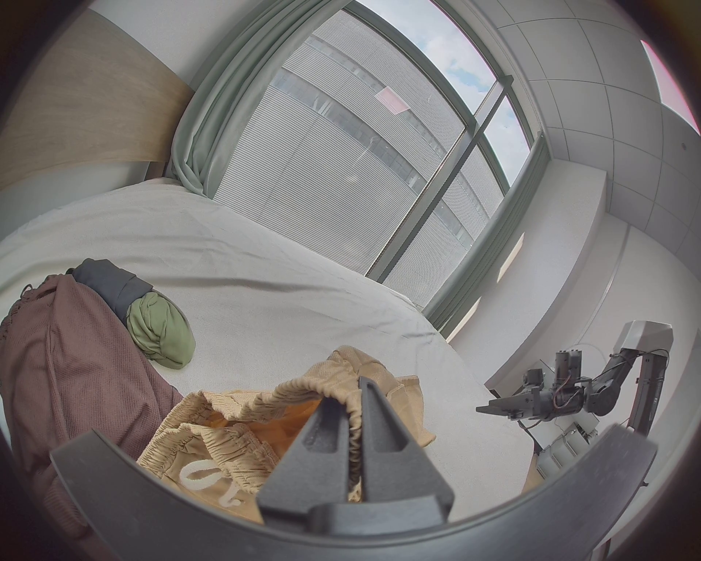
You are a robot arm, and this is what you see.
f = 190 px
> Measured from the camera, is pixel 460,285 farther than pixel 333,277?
Yes
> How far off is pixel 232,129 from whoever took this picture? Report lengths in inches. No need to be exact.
I'd say 27 inches.
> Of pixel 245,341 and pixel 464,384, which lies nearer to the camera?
That would be pixel 245,341.
